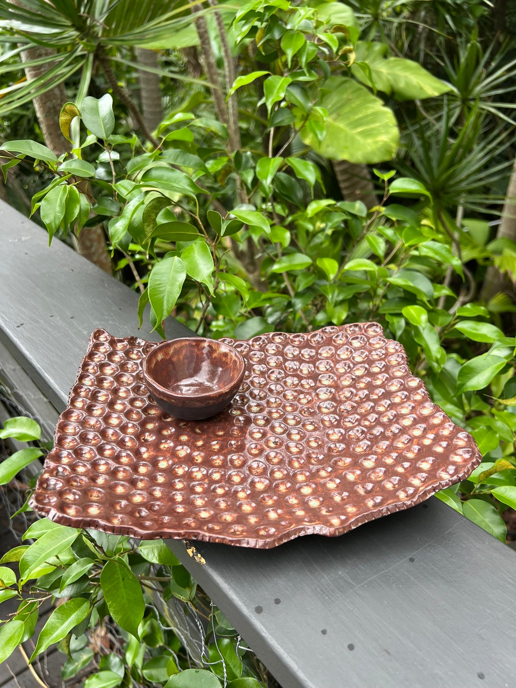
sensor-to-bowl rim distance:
65 cm
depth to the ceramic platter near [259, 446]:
64 cm
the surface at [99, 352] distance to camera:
71 cm
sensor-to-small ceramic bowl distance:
71 cm
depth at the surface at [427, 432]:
63 cm
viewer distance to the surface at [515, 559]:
58 cm
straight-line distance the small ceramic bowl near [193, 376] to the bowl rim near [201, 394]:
6 cm
